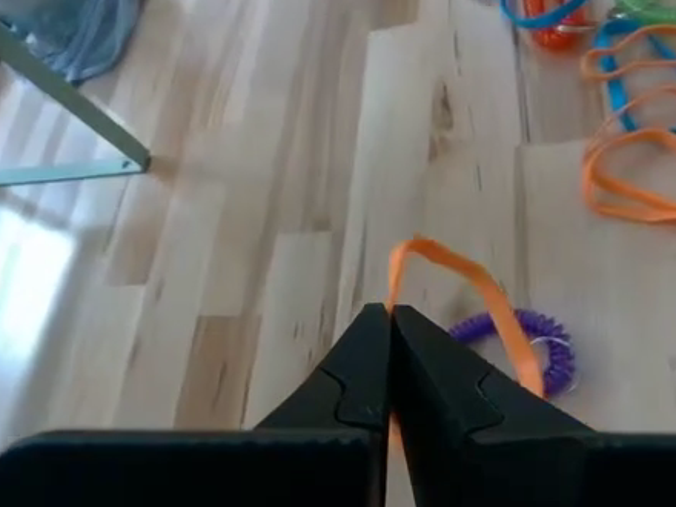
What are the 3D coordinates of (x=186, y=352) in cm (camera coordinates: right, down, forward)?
(-8.6, 5.7, 28.6)

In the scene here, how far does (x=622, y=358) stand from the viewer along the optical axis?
0.20m

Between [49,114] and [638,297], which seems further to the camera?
[49,114]

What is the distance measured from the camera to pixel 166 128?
36.9 cm

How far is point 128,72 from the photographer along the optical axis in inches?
16.39

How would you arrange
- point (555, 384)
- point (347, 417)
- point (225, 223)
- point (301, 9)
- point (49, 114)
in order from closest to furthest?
point (347, 417), point (555, 384), point (225, 223), point (301, 9), point (49, 114)

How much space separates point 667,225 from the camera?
0.702 feet

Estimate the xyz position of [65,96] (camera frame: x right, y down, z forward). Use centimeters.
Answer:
(-16.3, -9.4, 29.6)

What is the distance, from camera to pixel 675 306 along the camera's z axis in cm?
20.1

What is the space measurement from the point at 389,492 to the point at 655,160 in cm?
19.3

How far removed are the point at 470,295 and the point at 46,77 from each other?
0.27 m

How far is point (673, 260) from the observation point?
0.683ft

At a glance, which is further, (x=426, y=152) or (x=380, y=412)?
(x=426, y=152)

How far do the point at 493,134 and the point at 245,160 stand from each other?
0.16m

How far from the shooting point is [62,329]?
0.33m

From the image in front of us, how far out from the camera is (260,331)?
0.27 m

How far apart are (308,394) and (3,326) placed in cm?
37.0

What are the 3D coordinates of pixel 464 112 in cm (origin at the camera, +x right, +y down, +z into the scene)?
(7.1, -7.8, 27.5)

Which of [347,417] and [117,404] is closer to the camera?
[347,417]

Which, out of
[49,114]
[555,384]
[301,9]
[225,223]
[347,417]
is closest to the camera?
[347,417]

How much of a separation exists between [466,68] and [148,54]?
274mm

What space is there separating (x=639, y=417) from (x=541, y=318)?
52mm

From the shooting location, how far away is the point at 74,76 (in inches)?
17.00
